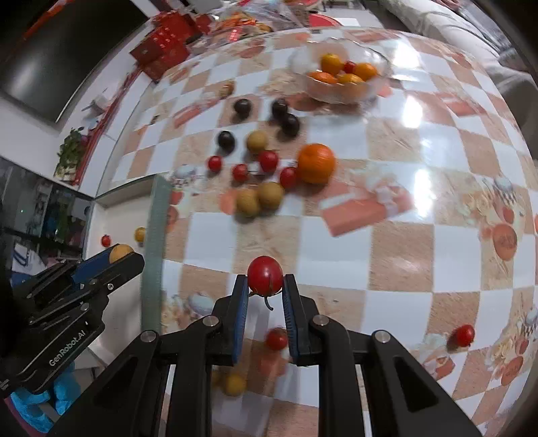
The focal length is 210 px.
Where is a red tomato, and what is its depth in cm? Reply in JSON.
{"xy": [265, 276], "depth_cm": 11.3}
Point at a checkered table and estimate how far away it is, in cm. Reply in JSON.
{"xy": [404, 255], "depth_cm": 15.3}
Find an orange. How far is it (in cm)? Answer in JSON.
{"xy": [316, 163], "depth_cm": 17.0}
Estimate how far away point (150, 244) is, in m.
0.219
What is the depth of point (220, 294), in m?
0.204
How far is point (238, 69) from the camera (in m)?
0.295
